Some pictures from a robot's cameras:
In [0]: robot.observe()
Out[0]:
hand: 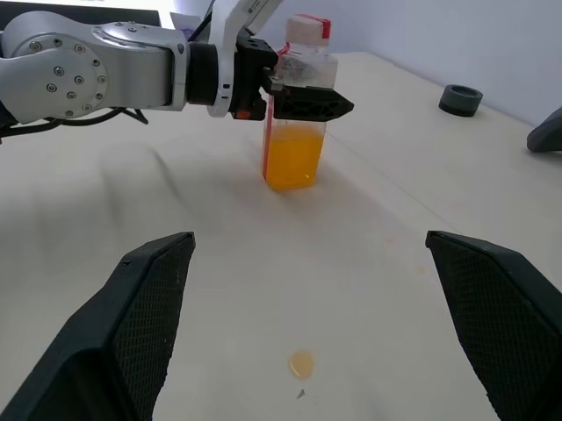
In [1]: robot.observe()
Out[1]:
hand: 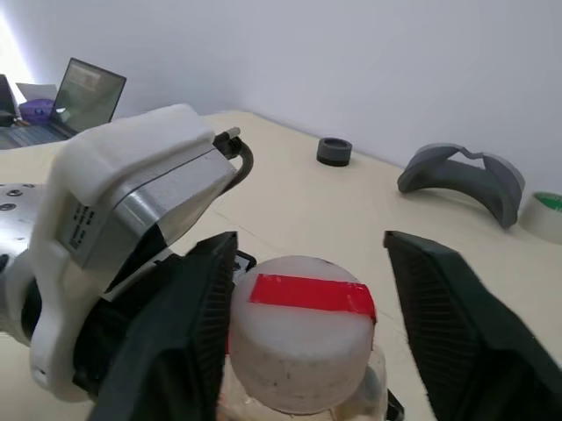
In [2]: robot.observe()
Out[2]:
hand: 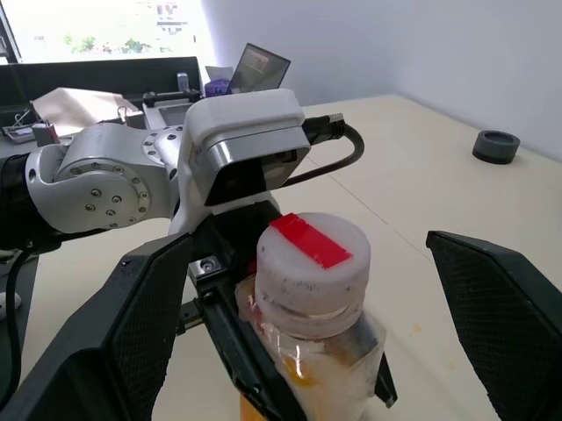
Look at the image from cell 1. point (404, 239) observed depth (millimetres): 89
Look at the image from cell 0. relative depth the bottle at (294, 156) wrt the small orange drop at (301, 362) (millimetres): 127
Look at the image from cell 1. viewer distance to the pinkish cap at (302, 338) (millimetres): 84
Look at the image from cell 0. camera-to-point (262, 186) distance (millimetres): 365
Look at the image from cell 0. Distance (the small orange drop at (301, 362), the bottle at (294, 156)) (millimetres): 197
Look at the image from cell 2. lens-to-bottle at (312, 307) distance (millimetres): 105
